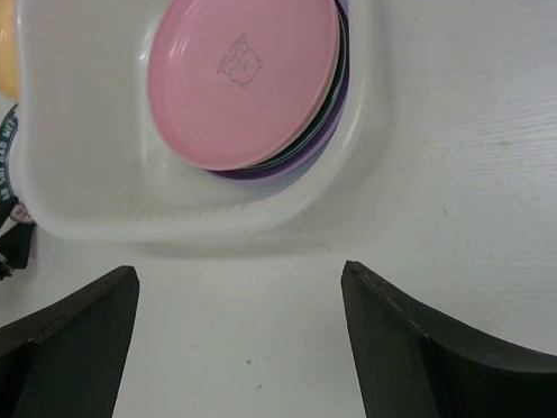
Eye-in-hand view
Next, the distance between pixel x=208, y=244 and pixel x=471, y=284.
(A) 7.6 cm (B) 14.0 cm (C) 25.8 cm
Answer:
C
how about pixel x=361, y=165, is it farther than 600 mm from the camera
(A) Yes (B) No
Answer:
B
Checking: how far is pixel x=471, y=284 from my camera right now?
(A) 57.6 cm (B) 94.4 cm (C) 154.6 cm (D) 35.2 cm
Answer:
D
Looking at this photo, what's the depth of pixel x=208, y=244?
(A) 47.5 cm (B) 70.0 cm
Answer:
A
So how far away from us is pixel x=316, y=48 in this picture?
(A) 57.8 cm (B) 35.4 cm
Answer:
B
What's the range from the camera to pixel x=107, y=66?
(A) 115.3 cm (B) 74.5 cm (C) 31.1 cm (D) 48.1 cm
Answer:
D
